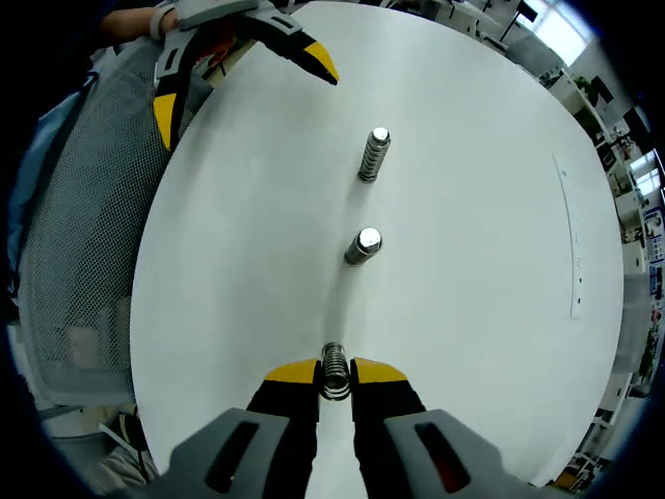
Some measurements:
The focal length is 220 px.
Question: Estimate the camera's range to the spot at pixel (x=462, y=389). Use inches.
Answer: 6.3 inches.

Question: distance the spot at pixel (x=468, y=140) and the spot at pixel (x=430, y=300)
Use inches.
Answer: 7.8 inches.

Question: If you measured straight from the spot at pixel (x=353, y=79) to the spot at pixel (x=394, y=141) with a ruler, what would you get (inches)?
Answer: 4.5 inches.

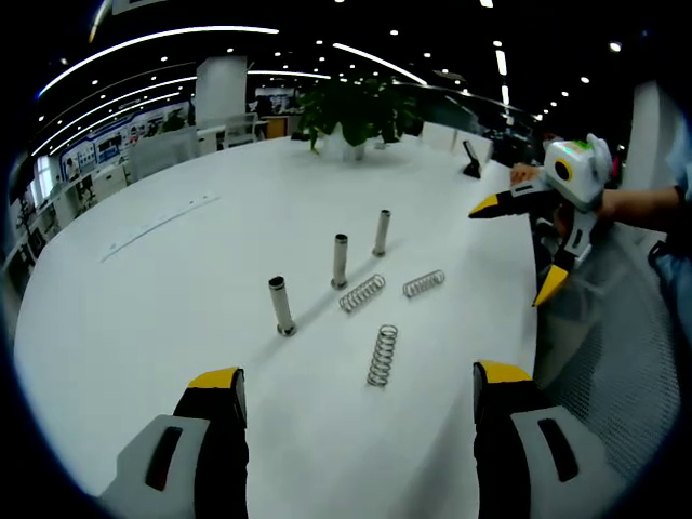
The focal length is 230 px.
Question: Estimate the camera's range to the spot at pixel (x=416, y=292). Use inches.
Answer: 9.4 inches.

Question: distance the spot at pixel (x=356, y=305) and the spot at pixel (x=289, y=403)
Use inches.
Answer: 4.5 inches.

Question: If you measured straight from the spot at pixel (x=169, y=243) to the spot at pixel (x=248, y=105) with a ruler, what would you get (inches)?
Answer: 232.5 inches.

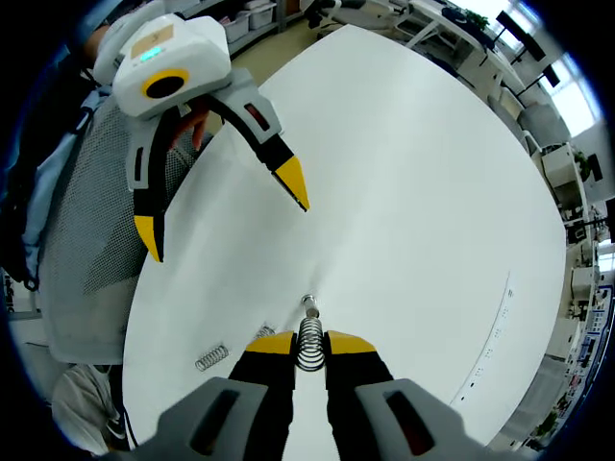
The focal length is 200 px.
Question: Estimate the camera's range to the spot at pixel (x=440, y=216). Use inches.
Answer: 10.0 inches.

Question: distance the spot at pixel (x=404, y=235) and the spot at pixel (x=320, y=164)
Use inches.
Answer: 5.6 inches.

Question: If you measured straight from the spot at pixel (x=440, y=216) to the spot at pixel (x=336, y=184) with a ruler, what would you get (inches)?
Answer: 6.4 inches.

